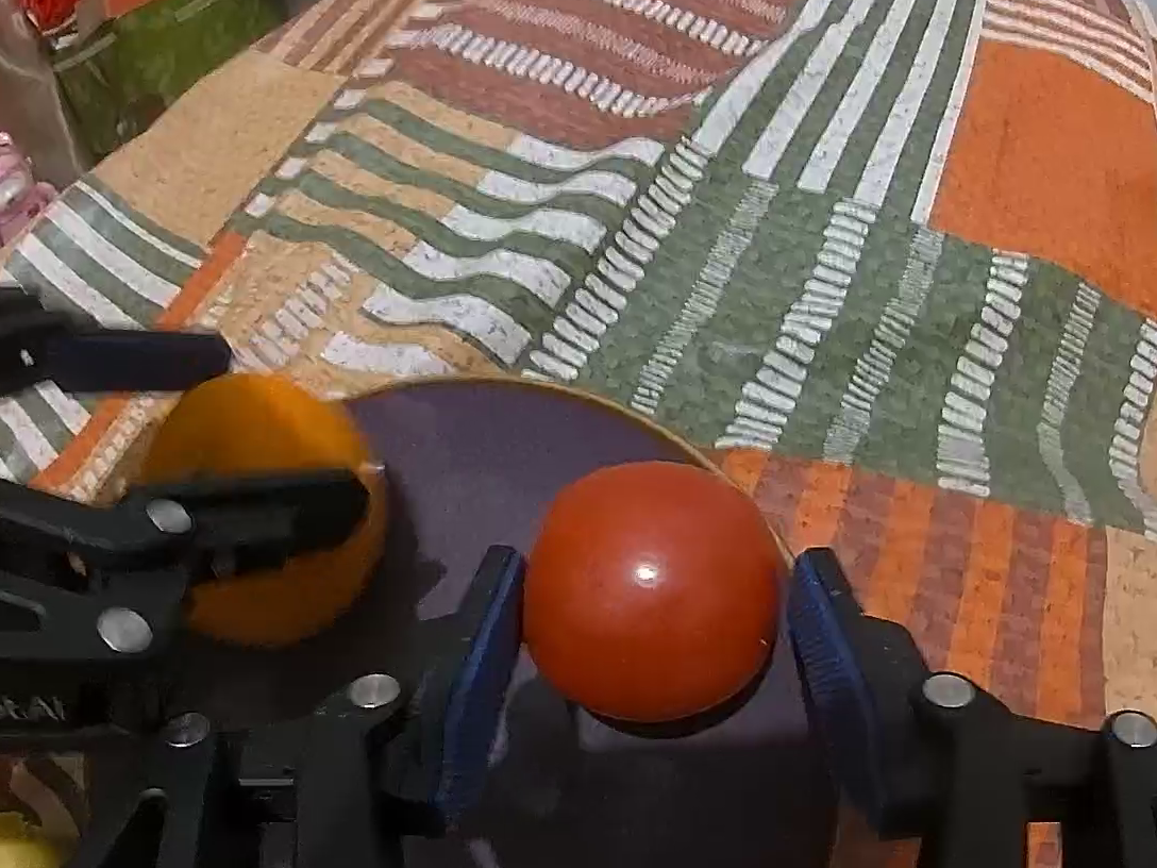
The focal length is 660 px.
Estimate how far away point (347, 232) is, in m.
0.23
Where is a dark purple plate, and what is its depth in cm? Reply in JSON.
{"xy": [484, 447], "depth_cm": 16.1}
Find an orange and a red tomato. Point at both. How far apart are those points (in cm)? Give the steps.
Orange: at (264, 429), depth ≈ 12.7 cm
Red tomato: at (651, 593), depth ≈ 9.7 cm
Offset across the image ≈ 8.9 cm
Depth offset = 12.7 − 9.7 = 3.0 cm
Distance = √(offset across the image² + depth offset²) = √(8.9² + 3.0²) = 9.4 cm
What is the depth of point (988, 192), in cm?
23.6
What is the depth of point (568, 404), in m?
0.17
